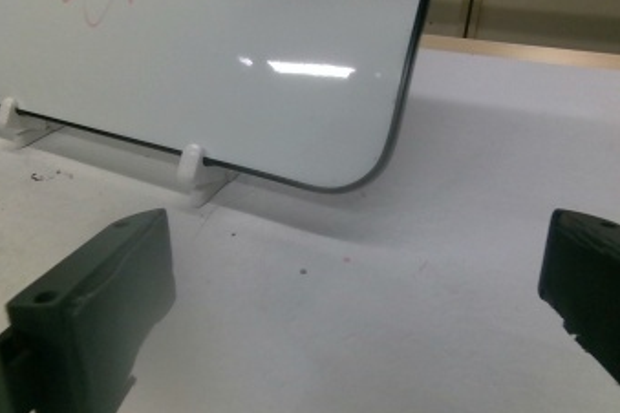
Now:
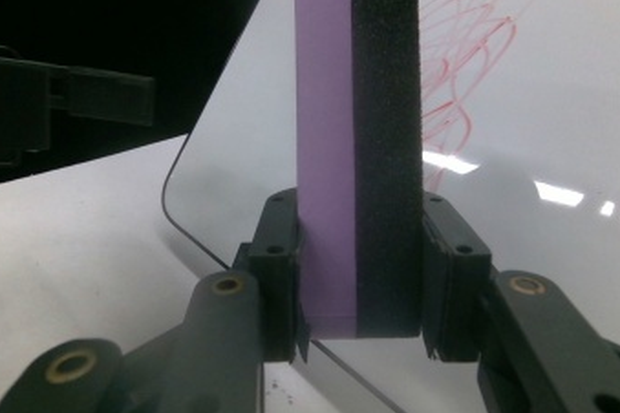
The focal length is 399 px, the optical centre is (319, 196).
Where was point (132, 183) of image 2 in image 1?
out of view
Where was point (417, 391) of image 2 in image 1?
[144, 122]
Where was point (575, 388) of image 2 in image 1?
on the gripper
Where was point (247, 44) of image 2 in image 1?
out of view
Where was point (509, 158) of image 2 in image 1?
out of view
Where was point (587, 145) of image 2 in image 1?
out of view
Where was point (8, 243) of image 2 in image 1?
out of view
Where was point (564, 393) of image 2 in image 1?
on the gripper
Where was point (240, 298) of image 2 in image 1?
on the gripper
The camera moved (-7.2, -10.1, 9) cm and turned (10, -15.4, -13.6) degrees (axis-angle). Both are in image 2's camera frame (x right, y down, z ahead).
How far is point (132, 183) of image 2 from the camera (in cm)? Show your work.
In image 1: out of view, so can't triangulate
Depth by eye ≈ 42.0 cm
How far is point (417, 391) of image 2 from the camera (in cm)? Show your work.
In image 1: (144, 122)
Lens distortion: small
With the camera's turn undone = (144, 122) rotated by (-10, 15.4, 13.6) degrees = (275, 172)
Disparity in y = 172 - 391 = -219 px
Pixels from centre = 172 - 196 = -24 px
Depth = (focal length * move down - pixels from centre * move ahead) / disparity = (399 * (-10.1) - (-24) * 9) / (-219) = (-4029.9 - (-216)) / (-219) = -3813.9 / (-219) = 17.4 cm
